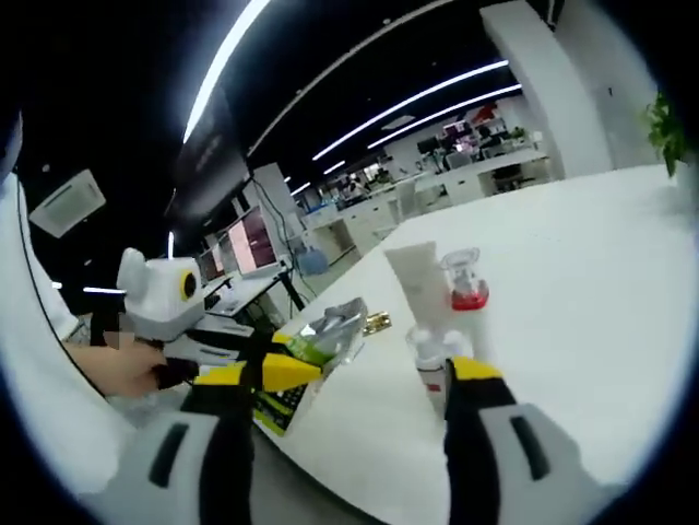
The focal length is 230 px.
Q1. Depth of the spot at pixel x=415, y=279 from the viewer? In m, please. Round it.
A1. approximately 0.23 m

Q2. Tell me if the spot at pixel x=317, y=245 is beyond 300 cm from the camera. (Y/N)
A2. Y

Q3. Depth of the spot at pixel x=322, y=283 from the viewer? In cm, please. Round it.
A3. approximately 336 cm

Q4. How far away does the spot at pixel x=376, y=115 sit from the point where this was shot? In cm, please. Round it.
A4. approximately 419 cm

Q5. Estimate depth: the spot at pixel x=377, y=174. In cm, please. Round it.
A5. approximately 521 cm

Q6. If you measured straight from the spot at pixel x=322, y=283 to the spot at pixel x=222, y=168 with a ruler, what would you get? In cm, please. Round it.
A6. approximately 283 cm

